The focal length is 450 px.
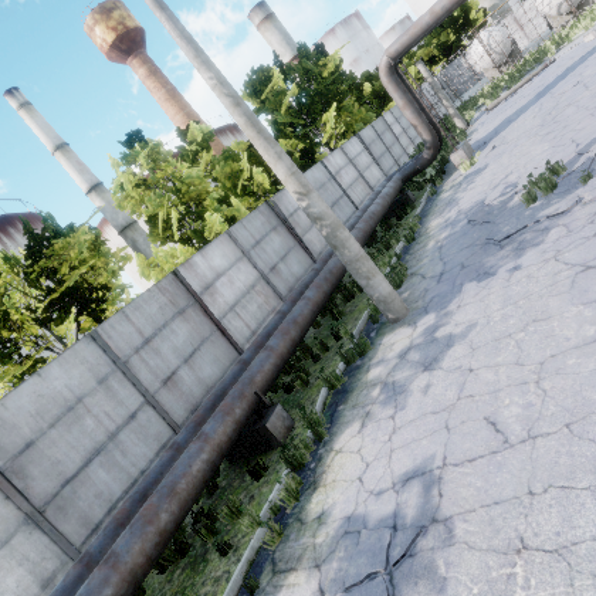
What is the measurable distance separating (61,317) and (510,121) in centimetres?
1914

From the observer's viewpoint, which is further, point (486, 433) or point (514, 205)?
point (514, 205)

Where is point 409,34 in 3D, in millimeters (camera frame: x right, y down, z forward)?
(4059, -9638, 16224)

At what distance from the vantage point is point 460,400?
226 inches

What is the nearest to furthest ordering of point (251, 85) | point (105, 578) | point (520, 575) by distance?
point (520, 575) → point (105, 578) → point (251, 85)

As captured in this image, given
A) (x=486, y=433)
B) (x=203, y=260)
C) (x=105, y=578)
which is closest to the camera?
(x=486, y=433)

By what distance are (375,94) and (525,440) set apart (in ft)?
130

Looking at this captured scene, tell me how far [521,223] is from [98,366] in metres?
8.97

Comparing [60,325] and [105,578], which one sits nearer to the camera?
[105,578]

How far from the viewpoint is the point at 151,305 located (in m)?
10.9

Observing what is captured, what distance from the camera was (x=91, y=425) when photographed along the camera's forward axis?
8.85 m

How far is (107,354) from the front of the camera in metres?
9.60

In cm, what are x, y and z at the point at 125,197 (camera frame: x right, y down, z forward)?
(-637, -373, 1661)

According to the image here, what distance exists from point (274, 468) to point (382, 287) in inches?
155

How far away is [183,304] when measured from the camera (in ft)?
38.1

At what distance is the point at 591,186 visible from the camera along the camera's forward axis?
8164 millimetres

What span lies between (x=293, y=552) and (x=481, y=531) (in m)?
2.45

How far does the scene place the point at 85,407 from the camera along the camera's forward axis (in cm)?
890

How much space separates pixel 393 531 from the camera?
4746 millimetres

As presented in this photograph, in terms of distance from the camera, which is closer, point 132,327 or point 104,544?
point 104,544

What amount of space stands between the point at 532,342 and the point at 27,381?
328 inches

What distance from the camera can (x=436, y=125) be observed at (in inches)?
730

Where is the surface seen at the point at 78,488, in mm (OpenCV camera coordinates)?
(-3939, 3405, 8276)
